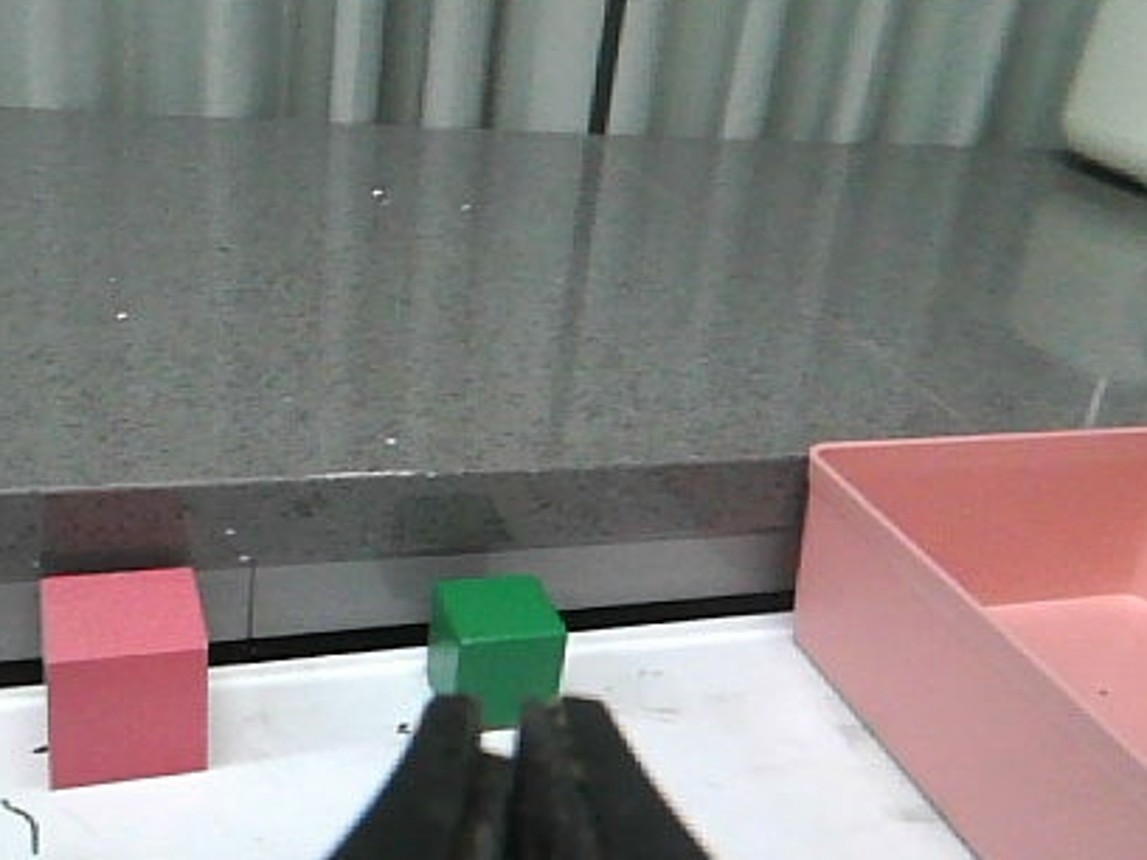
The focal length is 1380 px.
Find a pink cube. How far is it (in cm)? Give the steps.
Location: (125, 636)
Edges: (121, 574), (133, 776)
Size in the image = √((133 − 121)² + (776 − 574)²) = 202 px
Physical size ≈ 8.1 cm
Depth = focal length × physical size ÷ size in the image = 1380 × 8.1 ÷ 202 = 55.3 cm
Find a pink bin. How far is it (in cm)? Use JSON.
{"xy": [1137, 659], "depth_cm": 70.8}
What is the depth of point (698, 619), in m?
0.708
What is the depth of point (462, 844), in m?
0.095
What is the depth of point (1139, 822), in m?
0.461
